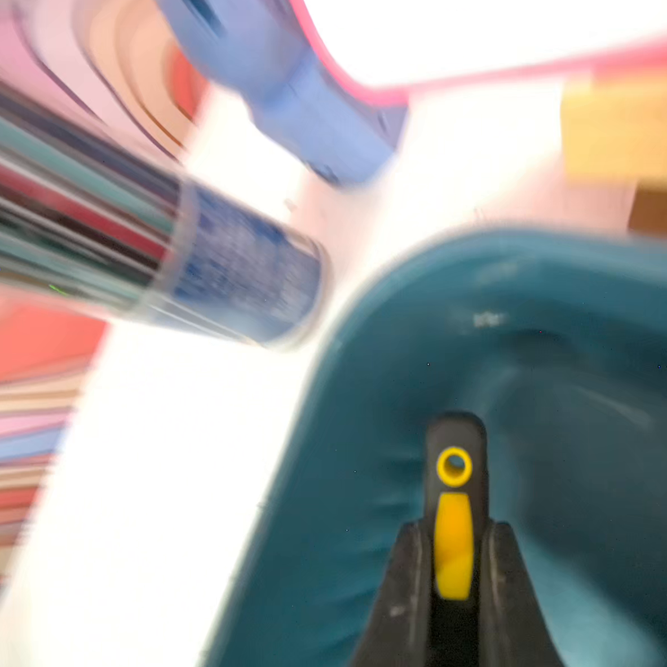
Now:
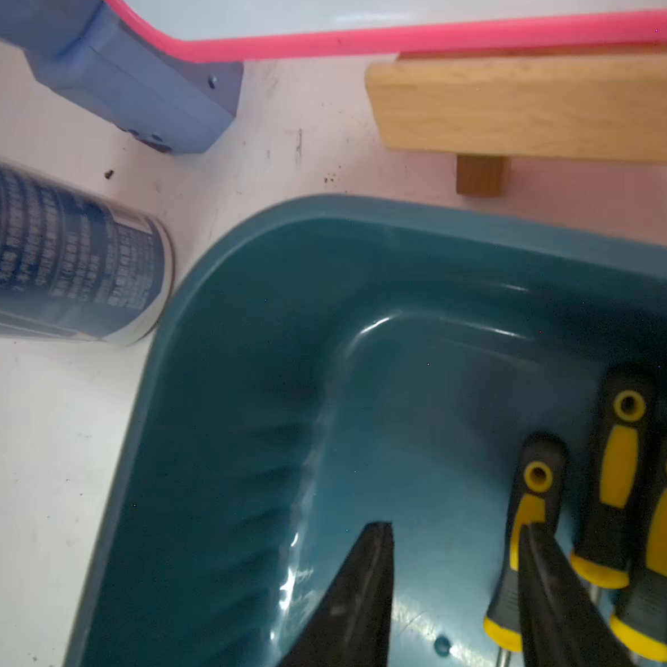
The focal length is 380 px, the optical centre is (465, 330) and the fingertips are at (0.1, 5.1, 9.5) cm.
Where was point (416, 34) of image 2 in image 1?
[620, 60]
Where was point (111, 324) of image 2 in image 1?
[270, 332]
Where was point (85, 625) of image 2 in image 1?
[228, 629]
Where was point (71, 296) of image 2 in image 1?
[245, 305]
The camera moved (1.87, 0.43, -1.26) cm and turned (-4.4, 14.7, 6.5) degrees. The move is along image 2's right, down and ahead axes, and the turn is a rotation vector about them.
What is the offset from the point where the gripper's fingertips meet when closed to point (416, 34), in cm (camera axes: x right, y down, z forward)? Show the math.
In image 1: (620, 60)
Lens distortion: small
With the camera's turn undone = (620, 60) rotated by (4.4, -14.7, -6.5) degrees = (489, 21)
Parallax in x = 489 - 416 = 73 px
Pixels from centre = 489 - 465 = 24 px
Depth = (focal length * move right - pixels from centre * move ahead) / parallax = (380 * 1.87 - 24 * (-1.26)) / 73 = (710.6 - (-30.24)) / 73 = 740.84 / 73 = 10.1 cm
Right of the camera ~ -1.3 cm
Down from the camera ~ -7.3 cm
From the fingertips = (right, down, depth) - fingertips = (-1.3, -7.3, 10.1) - (0.1, 5.1, 9.5) = (-1.4, -12.4, 0.6) cm
Between the fingers? no
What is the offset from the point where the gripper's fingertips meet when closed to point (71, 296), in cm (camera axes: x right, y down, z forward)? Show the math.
In image 1: (245, 305)
Lens distortion: small, but non-square pixels can throw off triangulation
Estimated depth ~ 15.4 cm
Right of the camera ~ -16.1 cm
Down from the camera ~ -1.3 cm
From the fingertips = (right, down, depth) - fingertips = (-16.1, -1.3, 15.4) - (0.1, 5.1, 9.5) = (-16.2, -6.4, 5.9) cm
Between the fingers? no
